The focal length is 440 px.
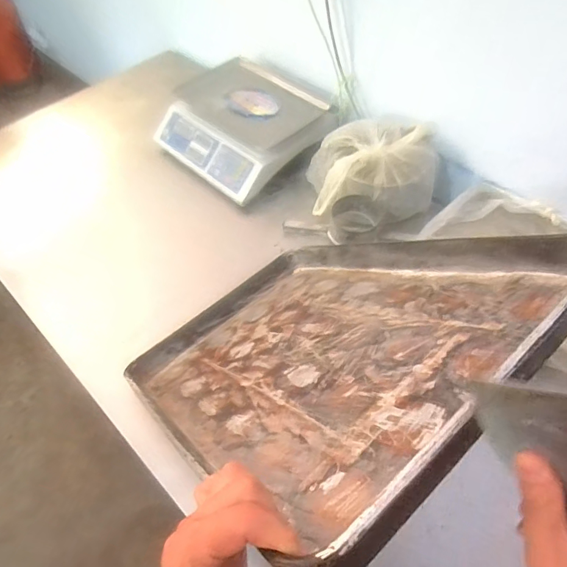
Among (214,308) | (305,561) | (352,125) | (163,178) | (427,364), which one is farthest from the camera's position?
(163,178)

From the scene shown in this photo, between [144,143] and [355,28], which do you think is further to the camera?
[144,143]

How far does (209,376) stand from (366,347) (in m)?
0.26

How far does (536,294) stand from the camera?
44.3cm

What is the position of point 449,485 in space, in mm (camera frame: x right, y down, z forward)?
(247, 301, 656)

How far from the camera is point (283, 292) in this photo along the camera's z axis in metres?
0.83

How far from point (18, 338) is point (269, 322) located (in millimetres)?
1340

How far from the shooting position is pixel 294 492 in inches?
14.26

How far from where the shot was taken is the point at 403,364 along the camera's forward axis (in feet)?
1.48

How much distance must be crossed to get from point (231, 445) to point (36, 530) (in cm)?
128.2

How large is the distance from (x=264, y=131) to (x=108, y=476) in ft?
3.80

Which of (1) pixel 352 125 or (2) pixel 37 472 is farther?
(2) pixel 37 472

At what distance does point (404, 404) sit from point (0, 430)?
1698mm

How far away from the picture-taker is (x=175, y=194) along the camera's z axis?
1084 millimetres

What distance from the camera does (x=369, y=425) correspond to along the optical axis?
0.39 m

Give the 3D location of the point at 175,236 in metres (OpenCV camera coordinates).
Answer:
(-0.258, -0.113, 1.058)

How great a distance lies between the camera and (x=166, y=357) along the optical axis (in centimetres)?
78.2

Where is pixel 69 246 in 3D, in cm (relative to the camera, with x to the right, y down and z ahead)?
(-51.1, -8.9, 105.0)

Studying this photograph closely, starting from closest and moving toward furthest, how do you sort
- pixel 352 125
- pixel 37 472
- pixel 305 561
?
1. pixel 305 561
2. pixel 352 125
3. pixel 37 472

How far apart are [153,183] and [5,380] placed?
1084 mm

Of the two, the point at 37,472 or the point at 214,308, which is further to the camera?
the point at 37,472

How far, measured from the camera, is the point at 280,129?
3.319ft

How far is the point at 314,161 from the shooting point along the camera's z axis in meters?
0.97
